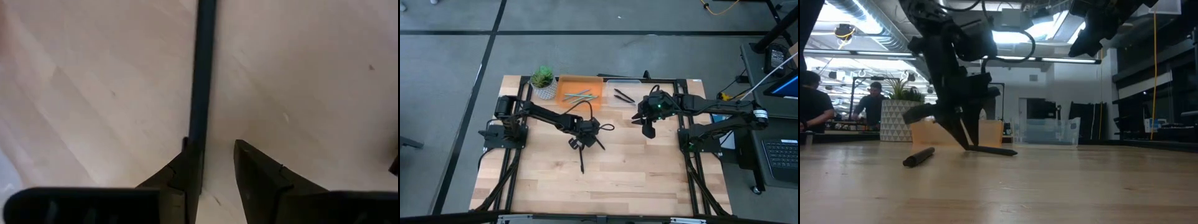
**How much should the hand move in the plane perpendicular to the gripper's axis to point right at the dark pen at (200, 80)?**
Left: 1.0 centimetres, then up: 3.6 centimetres.

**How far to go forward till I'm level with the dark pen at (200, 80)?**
0.6 centimetres.

